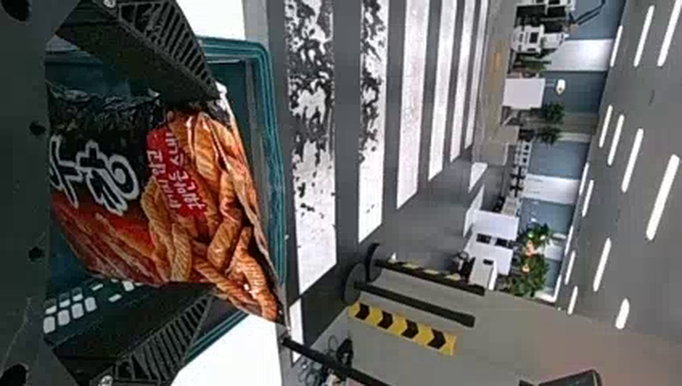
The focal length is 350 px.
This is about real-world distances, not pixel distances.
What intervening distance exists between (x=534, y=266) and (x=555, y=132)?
599.1 cm

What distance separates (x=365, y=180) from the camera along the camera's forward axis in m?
2.56

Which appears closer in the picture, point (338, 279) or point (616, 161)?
point (338, 279)

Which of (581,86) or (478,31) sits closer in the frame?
(478,31)

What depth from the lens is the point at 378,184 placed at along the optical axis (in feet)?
9.09

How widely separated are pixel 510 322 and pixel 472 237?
522.8 cm

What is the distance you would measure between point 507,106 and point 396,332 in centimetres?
761.2

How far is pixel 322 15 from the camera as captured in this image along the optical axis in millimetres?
1768

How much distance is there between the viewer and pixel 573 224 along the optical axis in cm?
1240.8

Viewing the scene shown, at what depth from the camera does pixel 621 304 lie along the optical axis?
18.520 ft

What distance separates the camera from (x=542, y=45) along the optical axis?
7.63 meters

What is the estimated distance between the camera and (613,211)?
7456 mm

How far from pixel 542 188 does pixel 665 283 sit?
10.18 metres

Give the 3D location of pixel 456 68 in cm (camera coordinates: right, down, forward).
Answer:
(139.4, -149.7, 422.2)

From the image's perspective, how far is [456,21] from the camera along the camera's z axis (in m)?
3.88

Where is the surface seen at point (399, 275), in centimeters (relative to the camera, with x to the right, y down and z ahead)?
(53.3, 77.1, 318.2)

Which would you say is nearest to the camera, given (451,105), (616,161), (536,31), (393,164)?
(393,164)
